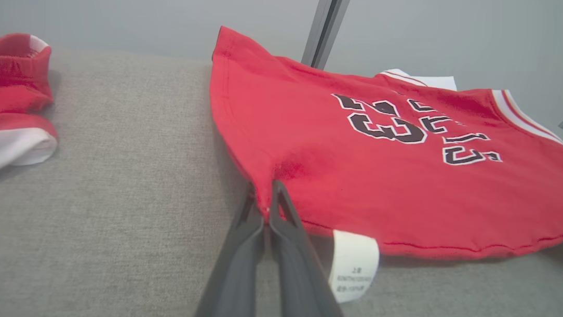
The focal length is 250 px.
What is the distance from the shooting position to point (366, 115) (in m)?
0.277

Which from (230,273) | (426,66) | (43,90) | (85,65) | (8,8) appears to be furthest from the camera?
(426,66)

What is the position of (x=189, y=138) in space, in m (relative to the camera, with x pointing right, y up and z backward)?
(-0.071, 0.016, -0.197)

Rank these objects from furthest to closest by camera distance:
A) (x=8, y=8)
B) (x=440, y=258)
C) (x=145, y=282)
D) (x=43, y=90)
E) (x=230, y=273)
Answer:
(x=8, y=8), (x=43, y=90), (x=440, y=258), (x=145, y=282), (x=230, y=273)

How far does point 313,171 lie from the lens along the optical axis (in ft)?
0.601

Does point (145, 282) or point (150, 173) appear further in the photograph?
point (150, 173)

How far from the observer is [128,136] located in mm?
184

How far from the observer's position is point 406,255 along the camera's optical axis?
6.58 inches

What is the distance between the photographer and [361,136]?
0.242 meters

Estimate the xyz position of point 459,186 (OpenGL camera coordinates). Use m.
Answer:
(0.149, -0.023, -0.214)

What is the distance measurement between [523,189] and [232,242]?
27.3 centimetres

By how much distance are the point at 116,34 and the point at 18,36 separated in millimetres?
401

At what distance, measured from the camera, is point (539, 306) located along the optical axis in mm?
165

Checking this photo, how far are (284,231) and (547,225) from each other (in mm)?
242

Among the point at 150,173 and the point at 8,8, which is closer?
the point at 150,173

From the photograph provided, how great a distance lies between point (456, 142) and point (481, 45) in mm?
618

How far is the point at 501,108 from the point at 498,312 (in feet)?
0.867

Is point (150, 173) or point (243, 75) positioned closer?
point (150, 173)

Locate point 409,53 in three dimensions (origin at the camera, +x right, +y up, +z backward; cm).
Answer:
(33.7, 27.7, -69.1)

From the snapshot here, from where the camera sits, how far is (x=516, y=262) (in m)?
0.186

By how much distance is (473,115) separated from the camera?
33.1cm

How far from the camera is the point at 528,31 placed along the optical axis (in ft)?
2.223

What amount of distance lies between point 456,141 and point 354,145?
0.129m
